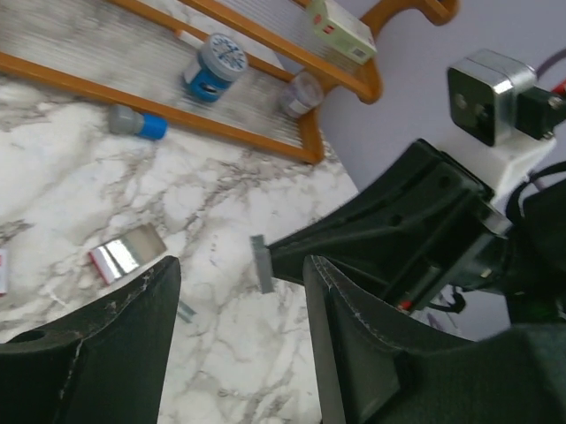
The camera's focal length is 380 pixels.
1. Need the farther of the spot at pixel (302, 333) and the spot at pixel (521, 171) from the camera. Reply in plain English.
For the spot at pixel (302, 333) versus the spot at pixel (521, 171), the deeper object is the spot at pixel (302, 333).
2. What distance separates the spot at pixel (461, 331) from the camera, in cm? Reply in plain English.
Seen from the camera, the spot at pixel (461, 331) lies at a depth of 83.6 centimetres.
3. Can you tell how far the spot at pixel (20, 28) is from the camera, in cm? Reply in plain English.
The estimated depth of the spot at pixel (20, 28) from the camera is 41.3 centimetres.
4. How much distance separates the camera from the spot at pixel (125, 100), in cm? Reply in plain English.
The camera depth at the spot at pixel (125, 100) is 44.5 centimetres.
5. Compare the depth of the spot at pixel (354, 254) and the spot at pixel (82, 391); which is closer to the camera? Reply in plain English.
For the spot at pixel (354, 254) versus the spot at pixel (82, 391), closer to the camera is the spot at pixel (82, 391).
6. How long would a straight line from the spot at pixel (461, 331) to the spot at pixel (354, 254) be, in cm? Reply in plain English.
The vector from the spot at pixel (461, 331) to the spot at pixel (354, 254) has a length of 73.0 centimetres.
